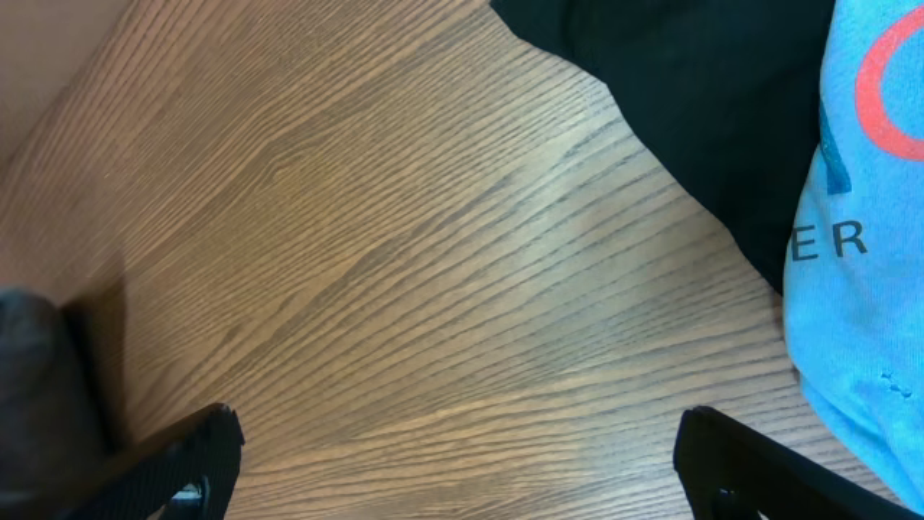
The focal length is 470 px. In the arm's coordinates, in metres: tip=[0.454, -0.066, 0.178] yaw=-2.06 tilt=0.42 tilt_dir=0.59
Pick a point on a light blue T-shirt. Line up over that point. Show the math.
Light blue T-shirt: at (855, 260)
Spot straight below the gripper: (581, 249)
Offset right in the picture ~ 0.111 m
Offset up in the picture ~ 0.014 m (measured parallel to the ground, though from here the point appears below the landing spot)
Picture right, in the arm's axes = (cos(yaw), sin(yaw)) = (cos(-2.06), sin(-2.06)) = (-0.470, -0.883)
Picture up, in the arm's axes = (-sin(yaw), cos(yaw)) = (0.883, -0.470)
Move = offset right * picture right + offset up * picture up = 0.111 * (-0.470, -0.883) + 0.014 * (0.883, -0.470) = (-0.040, -0.105) m
New position = tip + move = (0.454, -0.066) + (-0.040, -0.105) = (0.414, -0.171) m
Distance to move = sqrt((-0.040)**2 + (-0.105)**2) = 0.112 m
Lined up already (within 0.02 m)? 0.112 >= 0.02, so no
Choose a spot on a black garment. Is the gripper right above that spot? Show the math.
Black garment: at (708, 64)
Spot straight below the gripper: (581, 249)
Offset right in the picture ~ 0.051 m
Offset up in the picture ~ 0.092 m
Picture right, in the arm's axes = (cos(yaw), sin(yaw)) = (cos(-2.06), sin(-2.06)) = (-0.470, -0.883)
Picture up, in the arm's axes = (-sin(yaw), cos(yaw)) = (0.883, -0.470)
Move = offset right * picture right + offset up * picture up = 0.051 * (-0.470, -0.883) + 0.092 * (0.883, -0.470) = (0.057, -0.088) m
New position = tip + move = (0.454, -0.066) + (0.057, -0.088) = (0.511, -0.154) m
Distance to move = sqrt(0.057**2 + (-0.088)**2) = 0.105 m
Lined up (within 0.02 m)? 0.105 >= 0.02, so no
